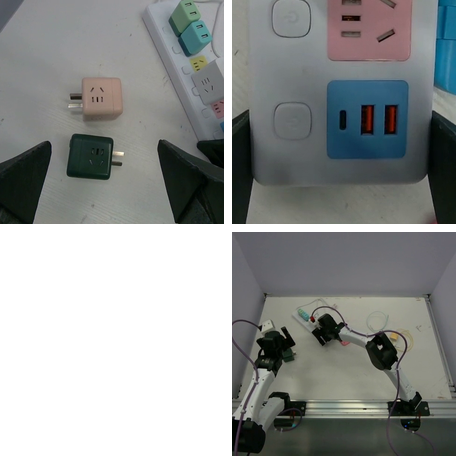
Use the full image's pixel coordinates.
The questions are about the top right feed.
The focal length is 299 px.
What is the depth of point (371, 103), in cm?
12.2
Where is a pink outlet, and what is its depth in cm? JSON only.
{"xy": [367, 22], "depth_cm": 11.7}
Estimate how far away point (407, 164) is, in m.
0.13
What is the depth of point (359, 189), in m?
0.16
